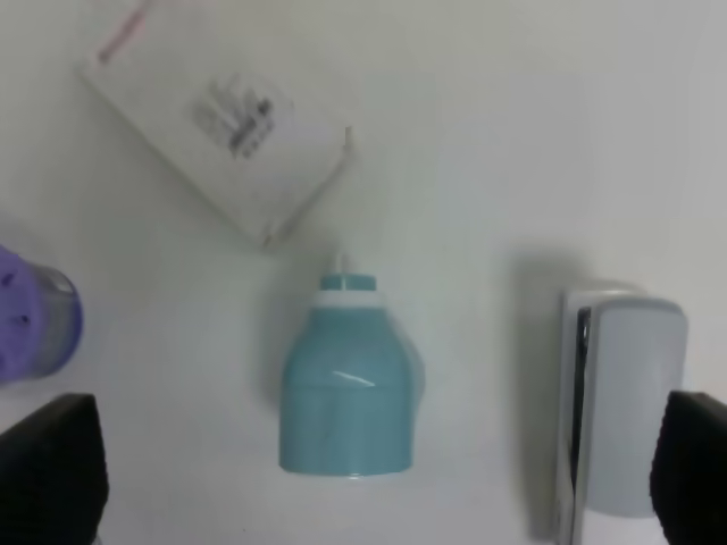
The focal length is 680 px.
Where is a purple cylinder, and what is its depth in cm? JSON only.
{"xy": [41, 312], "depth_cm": 33.4}
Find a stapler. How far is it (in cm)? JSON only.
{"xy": [625, 335], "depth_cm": 26.6}
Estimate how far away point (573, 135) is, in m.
0.35
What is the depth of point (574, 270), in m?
0.35
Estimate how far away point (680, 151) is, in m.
0.34
